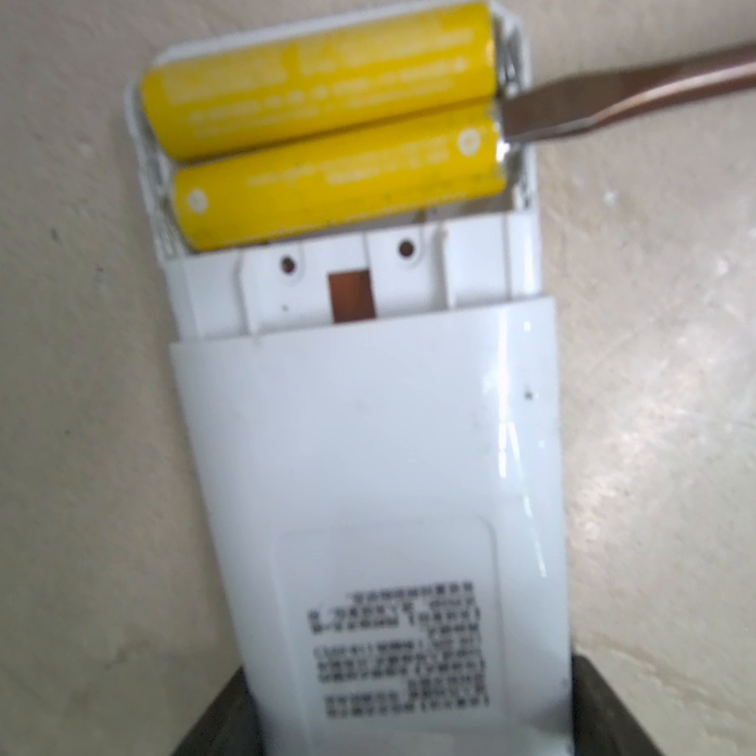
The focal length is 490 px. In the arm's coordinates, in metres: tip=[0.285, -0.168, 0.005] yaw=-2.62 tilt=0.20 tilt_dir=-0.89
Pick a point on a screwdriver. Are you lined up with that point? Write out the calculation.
Screwdriver: at (545, 121)
Where the gripper would land: (409, 690)
Gap right in the picture ≈ 0.018 m
Gap up in the picture ≈ 0.090 m
Picture right, in the arm's axes = (cos(yaw), sin(yaw)) = (cos(-2.62), sin(-2.62)) = (-0.867, -0.498)
Picture up, in the arm's axes = (-sin(yaw), cos(yaw)) = (0.498, -0.867)
Move = gap right × picture right + gap up × picture up = 0.018 × (-0.867, -0.498) + 0.090 × (0.498, -0.867) = (0.029, -0.087) m
Target = tip + move = (0.285, -0.168) + (0.029, -0.087) = (0.314, -0.255) m
Length of the move = √(0.029² + (-0.087)²) = 0.092 m
Lined up (within 0.02 m)? 0.092 ≥ 0.02, so no
